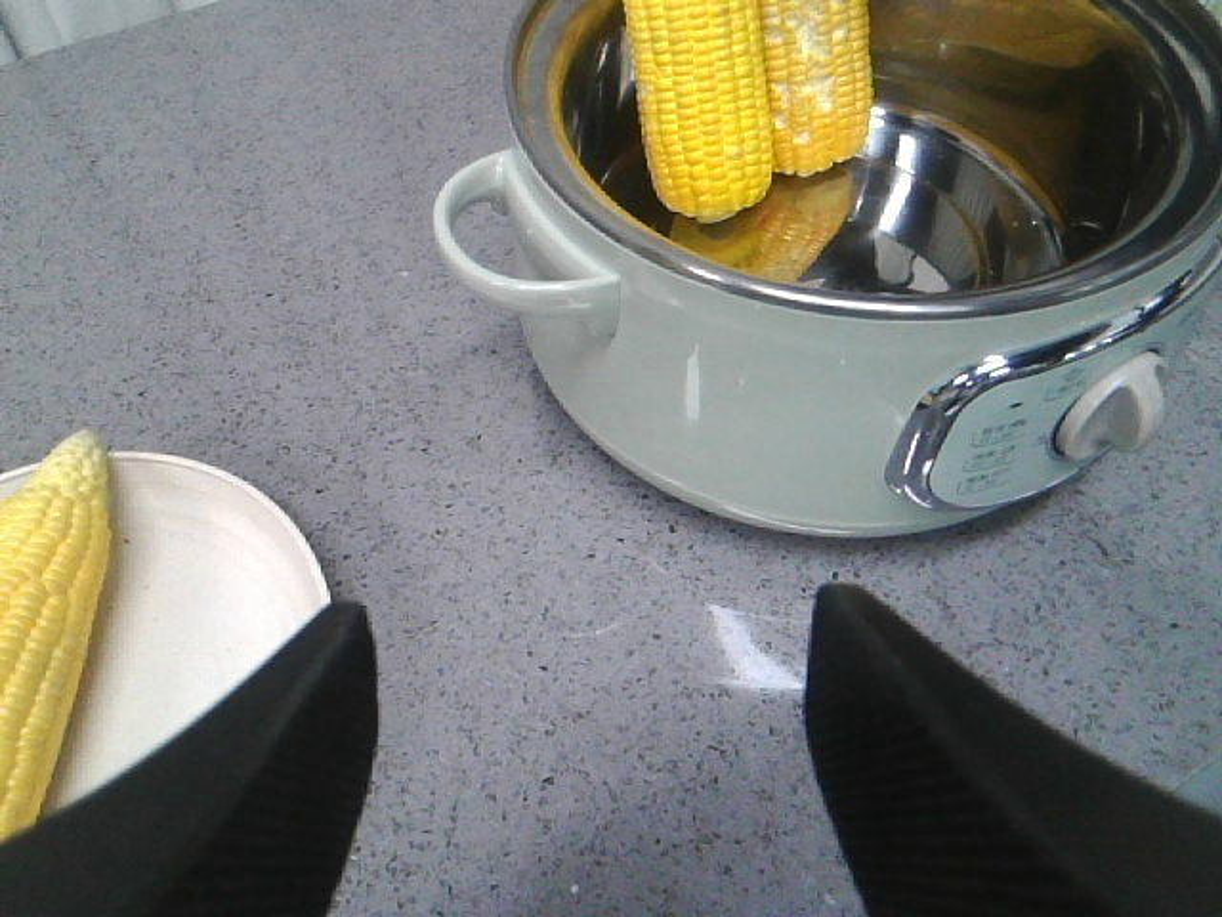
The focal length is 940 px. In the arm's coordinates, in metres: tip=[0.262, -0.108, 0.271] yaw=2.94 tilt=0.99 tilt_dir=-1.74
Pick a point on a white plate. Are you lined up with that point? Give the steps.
White plate: at (189, 591)
Spot straight below the gripper: (603, 911)
Offset right in the picture: about -0.150 m
Offset up in the picture: about 0.104 m
Picture right, in the arm's axes = (cos(yaw), sin(yaw)) = (cos(2.94), sin(2.94)) = (-0.980, 0.200)
Picture up, in the arm's axes = (-sin(yaw), cos(yaw)) = (-0.200, -0.980)
Move = offset right * picture right + offset up * picture up = -0.150 * (-0.980, 0.200) + 0.104 * (-0.200, -0.980) = (0.126, -0.132) m
Goal = tip + move = (0.262, -0.108) + (0.126, -0.132) = (0.388, -0.240) m
Distance to move = sqrt(0.126^2 + (-0.132)^2) = 0.182 m
Lined up (within 0.02 m)? 0.182 >= 0.02, so no
